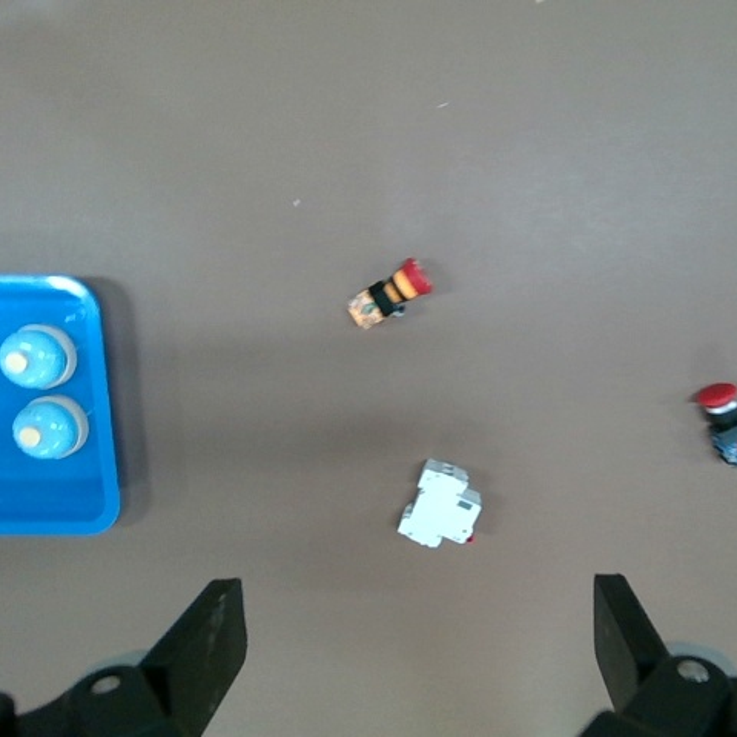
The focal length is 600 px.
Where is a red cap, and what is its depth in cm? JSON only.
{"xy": [716, 395], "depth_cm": 57.2}
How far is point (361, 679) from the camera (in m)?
0.66
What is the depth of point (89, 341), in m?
0.57
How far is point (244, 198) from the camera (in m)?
0.57
